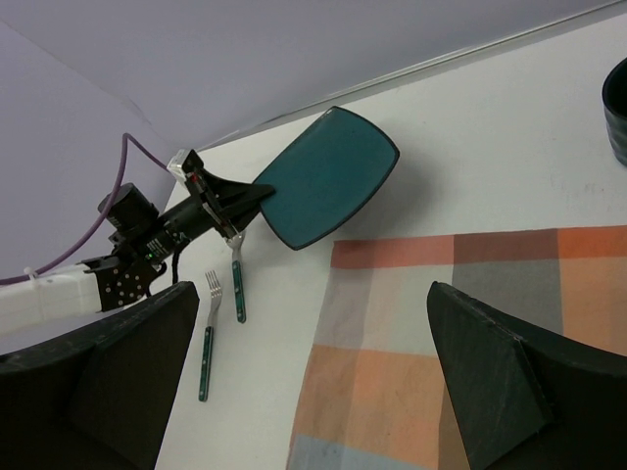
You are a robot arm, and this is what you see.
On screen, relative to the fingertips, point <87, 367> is lower.
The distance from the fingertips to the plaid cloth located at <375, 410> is 0.32m.
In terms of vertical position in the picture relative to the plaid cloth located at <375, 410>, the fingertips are further up.
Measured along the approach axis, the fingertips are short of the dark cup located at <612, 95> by 0.24m.
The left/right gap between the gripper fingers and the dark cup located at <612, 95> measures 0.27m right.
